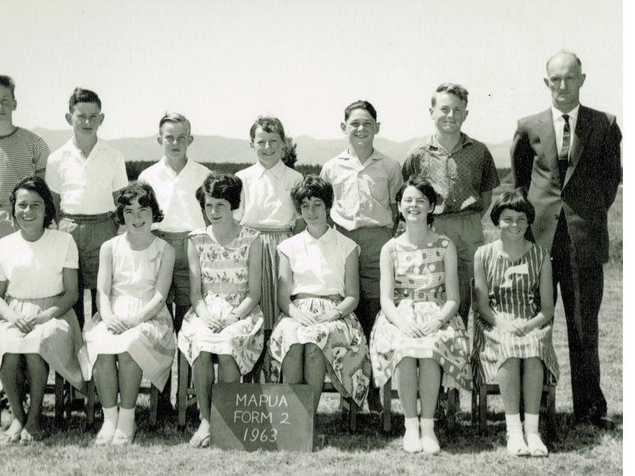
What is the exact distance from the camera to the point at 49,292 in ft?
13.5

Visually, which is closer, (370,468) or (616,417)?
(370,468)

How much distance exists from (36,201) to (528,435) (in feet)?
9.56

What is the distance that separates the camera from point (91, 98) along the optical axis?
4.47 m

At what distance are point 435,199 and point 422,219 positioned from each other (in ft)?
0.50

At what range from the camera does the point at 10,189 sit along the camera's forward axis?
443cm

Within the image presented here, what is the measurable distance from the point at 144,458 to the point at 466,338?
69.6 inches

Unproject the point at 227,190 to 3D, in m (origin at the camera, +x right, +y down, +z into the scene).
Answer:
(-0.49, -0.26, 4.10)

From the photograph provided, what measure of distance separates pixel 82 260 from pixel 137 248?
0.49 metres

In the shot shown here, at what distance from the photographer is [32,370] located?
388cm

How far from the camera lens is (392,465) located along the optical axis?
360 cm

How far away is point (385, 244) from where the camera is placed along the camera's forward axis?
13.6 ft

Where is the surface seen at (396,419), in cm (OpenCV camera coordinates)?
(45, 104, 428)

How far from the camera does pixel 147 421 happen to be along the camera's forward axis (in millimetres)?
4213

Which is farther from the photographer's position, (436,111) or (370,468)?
(436,111)

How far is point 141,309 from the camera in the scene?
406cm

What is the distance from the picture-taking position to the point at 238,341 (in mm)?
3901

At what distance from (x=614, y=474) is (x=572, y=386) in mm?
642

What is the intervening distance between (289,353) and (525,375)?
3.98 ft

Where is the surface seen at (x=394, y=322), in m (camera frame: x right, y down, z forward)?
(0.41, 0.45, 3.96)
